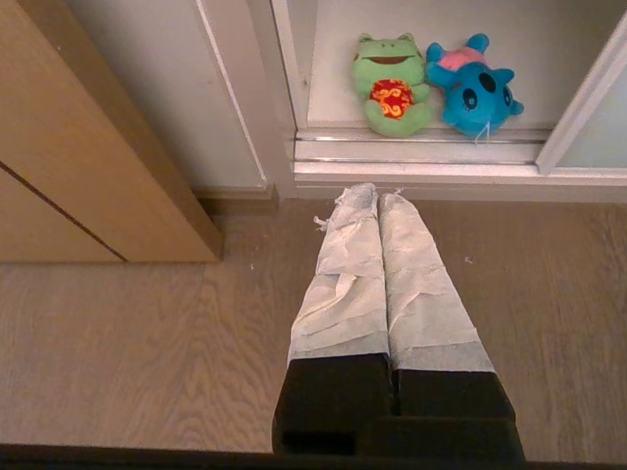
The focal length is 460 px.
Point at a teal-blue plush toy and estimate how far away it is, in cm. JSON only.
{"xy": [474, 92], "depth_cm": 69.1}
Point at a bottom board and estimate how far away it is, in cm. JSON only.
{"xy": [443, 10], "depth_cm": 88.9}
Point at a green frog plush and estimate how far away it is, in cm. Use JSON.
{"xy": [391, 86], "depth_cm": 72.8}
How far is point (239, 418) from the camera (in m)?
0.676
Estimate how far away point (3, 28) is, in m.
0.318
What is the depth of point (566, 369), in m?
0.677
